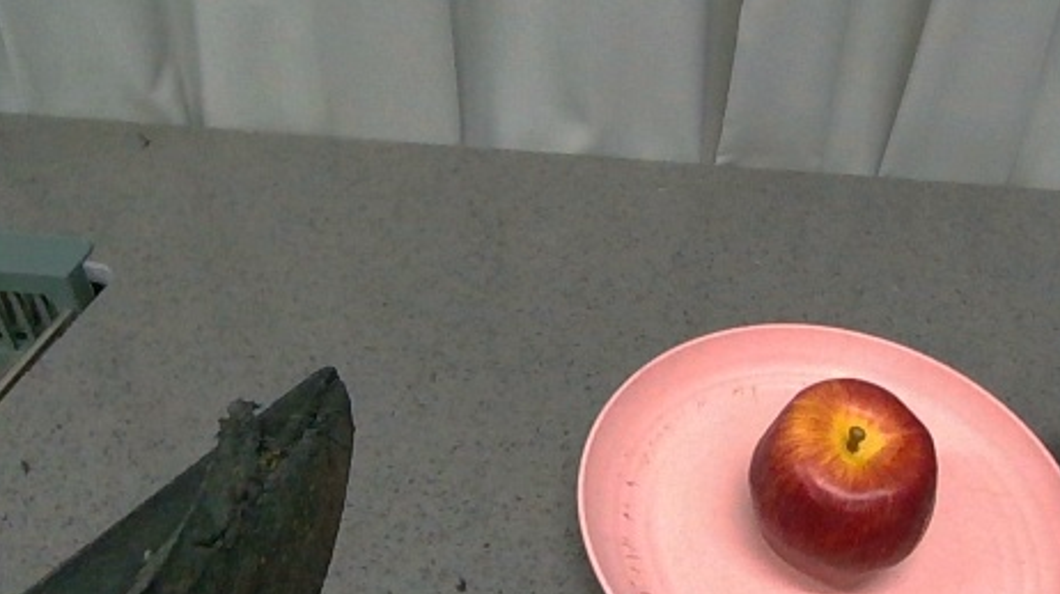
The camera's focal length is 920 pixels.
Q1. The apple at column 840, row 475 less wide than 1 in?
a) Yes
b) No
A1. b)

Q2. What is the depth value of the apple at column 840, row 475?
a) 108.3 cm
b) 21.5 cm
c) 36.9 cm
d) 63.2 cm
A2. c)

